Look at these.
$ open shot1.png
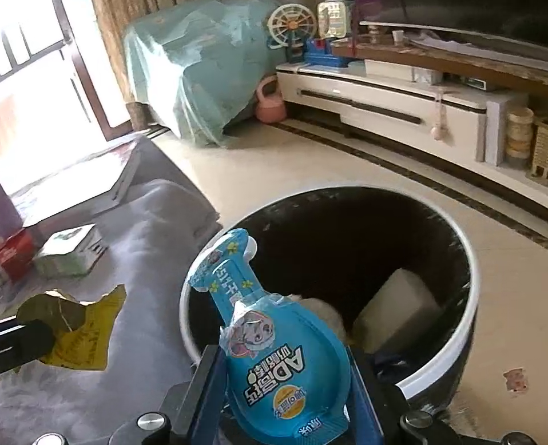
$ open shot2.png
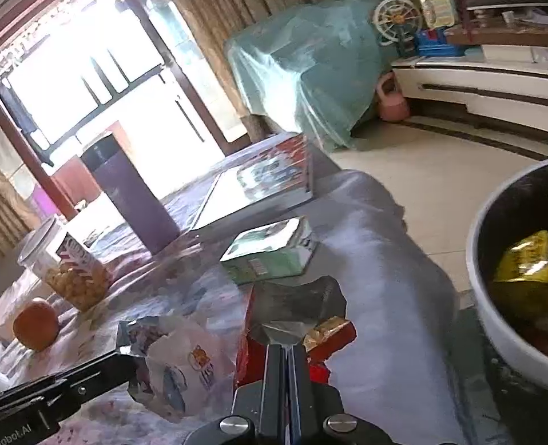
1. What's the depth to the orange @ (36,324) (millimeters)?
The camera is 485 millimetres from the orange @ (36,324).
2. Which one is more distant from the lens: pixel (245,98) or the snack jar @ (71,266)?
Pixel (245,98), by depth.
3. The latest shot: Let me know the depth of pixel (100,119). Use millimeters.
Pixel (100,119) sits about 3282 millimetres away.
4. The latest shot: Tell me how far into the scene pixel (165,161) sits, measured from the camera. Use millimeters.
Approximately 3602 millimetres.
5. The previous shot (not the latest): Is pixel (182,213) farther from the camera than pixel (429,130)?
No.
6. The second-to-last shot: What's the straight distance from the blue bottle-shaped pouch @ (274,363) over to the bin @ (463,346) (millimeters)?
Roughly 114 millimetres.
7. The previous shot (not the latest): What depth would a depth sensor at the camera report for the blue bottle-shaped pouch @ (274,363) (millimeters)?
The camera is 105 millimetres from the blue bottle-shaped pouch @ (274,363).
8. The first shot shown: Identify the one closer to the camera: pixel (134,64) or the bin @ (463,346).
The bin @ (463,346) is the nearer one.
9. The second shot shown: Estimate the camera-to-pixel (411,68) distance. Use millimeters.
Looks like 1463 millimetres.
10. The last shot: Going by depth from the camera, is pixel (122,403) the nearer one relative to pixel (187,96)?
Yes.
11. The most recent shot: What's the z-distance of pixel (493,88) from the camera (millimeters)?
It's roughly 1076 millimetres from the lens.
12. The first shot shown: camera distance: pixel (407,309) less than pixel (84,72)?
Yes.
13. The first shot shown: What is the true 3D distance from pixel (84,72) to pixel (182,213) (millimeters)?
It's about 2385 millimetres.
